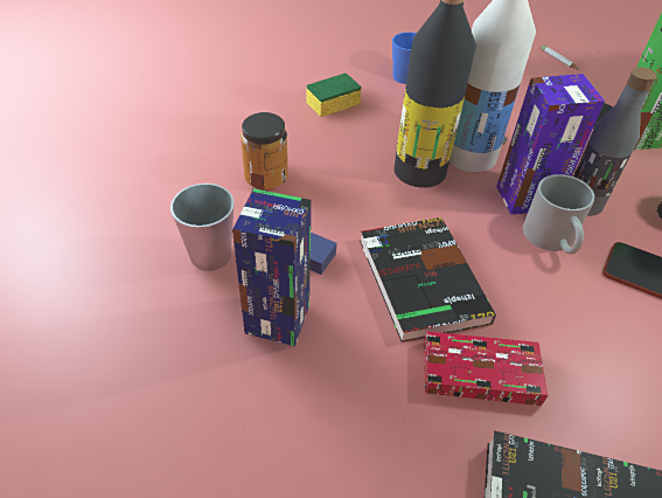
Operator: What is the depth value of the sponge at column 333, row 94? Roughly is fine. Say it as you would aloud.
Robot: Forty-four inches
Operator: What depth would a depth sensor at the camera report for the book at column 425, row 279? Roughly is fine. Say it as you would aloud.
Robot: Thirty-four inches
Operator: please estimate depth for the spot at pixel column 448, row 395
Roughly is fine. Say it as you would aloud.
Robot: Thirty inches
Operator: How far are the book at column 425, row 279 and the bottle at column 494, row 75 from each other? Roughly is fine. Say it as you would aloud.
Robot: Thirteen inches
Operator: Find the distance between the bottle at column 494, row 75 and the camera. Roughly is fine. Say it as you would aloud.
Robot: Thirty-six inches
Operator: How far into the scene is the spot at pixel column 5, row 21, counting from the camera? Roughly is fine. Say it as you would aloud.
Robot: Fifty-four inches
Operator: Along the viewing direction, how far away is the spot at pixel column 499, row 159? Roughly is fine. Say it as you would aloud.
Robot: Forty-two inches
Operator: Which one is farther, camera-wise: the spot at pixel column 485, row 337 or the spot at pixel column 398, row 225?
Robot: The spot at pixel column 398, row 225
